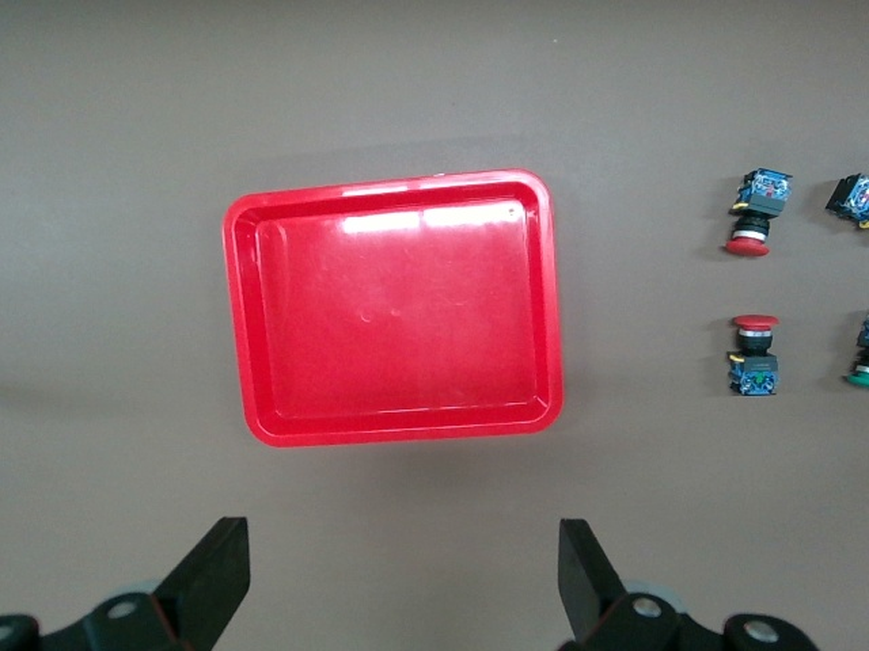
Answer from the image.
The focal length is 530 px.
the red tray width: 32.9 cm
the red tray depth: 55.5 cm
